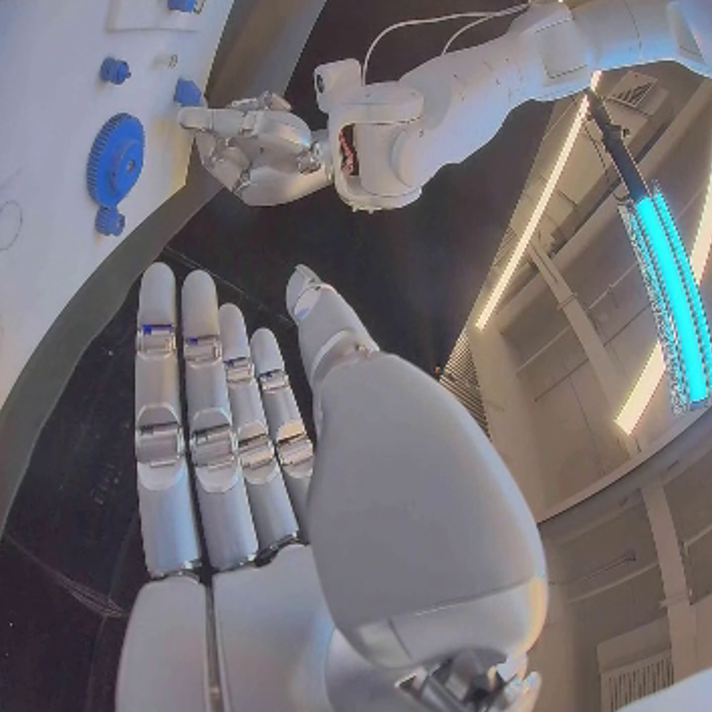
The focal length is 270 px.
Of the point at 394,291 and the point at 567,351, which one is farther from the camera?
=> The point at 567,351.
Check if the point at 212,267 is closer to camera than the point at 533,321.
=> Yes.
What's the z-distance of the point at 529,378 from the camera?
=> 2.41 meters.
Along the viewing direction, how far away is the point at 559,224?
=> 2.42 meters.
Checking: how far is the point at 537,301 from my camera right now?
=> 2.37 meters.
